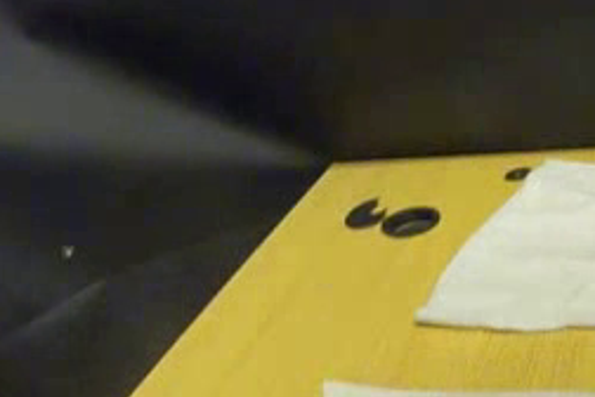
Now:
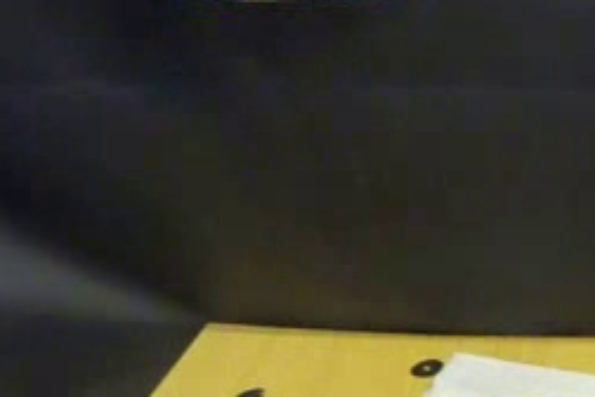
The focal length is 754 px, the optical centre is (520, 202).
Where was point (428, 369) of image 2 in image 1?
[519, 175]
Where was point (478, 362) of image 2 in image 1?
[560, 165]
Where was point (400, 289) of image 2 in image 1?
[492, 112]
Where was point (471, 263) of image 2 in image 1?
[545, 78]
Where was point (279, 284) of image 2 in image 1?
[391, 119]
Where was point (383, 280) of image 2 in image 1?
[476, 99]
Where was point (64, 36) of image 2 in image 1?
out of view
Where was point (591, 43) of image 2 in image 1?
out of view
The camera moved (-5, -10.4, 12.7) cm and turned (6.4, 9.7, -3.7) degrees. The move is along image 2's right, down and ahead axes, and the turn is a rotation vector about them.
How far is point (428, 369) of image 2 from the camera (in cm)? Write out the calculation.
In image 1: (519, 175)
Lens distortion: too large to triangulate
Estimated depth ~ 60.8 cm
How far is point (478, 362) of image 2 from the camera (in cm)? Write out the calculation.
In image 1: (560, 165)
Lens distortion: too large to triangulate
Estimated depth ~ 60.6 cm
